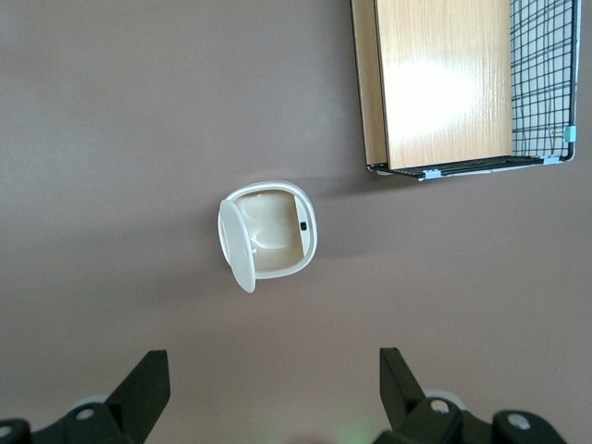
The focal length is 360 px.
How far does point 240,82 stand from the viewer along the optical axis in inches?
22.88

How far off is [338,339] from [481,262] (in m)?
0.297

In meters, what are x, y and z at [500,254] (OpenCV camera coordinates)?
(0.363, 0.058, 0.640)

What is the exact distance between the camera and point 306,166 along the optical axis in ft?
1.991

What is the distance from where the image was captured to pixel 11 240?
624mm

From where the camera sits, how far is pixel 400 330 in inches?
26.15

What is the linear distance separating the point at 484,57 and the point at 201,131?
0.425 metres

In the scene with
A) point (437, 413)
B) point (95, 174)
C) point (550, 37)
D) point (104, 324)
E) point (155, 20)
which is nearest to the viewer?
point (437, 413)

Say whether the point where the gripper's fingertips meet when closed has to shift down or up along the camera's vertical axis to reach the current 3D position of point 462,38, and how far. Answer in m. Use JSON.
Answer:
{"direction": "up", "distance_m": 0.273}

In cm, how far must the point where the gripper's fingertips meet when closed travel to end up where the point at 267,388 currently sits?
59.5

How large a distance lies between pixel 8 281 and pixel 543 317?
38.85 inches

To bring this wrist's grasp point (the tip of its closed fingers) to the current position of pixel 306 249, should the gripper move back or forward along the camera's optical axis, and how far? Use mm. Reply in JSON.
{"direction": "forward", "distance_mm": 333}

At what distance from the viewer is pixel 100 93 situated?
581mm

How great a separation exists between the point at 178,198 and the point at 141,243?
0.107 m

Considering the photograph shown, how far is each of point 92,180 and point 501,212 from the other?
71.4 centimetres

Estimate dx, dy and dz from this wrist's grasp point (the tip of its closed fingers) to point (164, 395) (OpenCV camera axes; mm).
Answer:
(-41, 12, -22)

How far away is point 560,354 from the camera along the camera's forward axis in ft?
2.223

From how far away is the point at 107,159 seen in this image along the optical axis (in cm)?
60.1

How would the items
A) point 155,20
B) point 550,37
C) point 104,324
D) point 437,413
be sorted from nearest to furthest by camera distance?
point 437,413, point 550,37, point 155,20, point 104,324

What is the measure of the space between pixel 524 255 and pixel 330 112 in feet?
1.425

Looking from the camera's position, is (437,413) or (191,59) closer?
(437,413)

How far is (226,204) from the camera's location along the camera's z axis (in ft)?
1.566

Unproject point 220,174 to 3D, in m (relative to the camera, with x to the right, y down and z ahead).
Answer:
(-0.135, -0.082, 0.607)

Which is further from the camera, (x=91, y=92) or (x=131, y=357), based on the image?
(x=131, y=357)

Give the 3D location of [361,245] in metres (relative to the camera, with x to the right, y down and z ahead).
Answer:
(0.108, 0.041, 0.633)

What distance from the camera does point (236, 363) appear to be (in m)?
0.673

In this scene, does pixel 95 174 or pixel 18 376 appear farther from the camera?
pixel 18 376
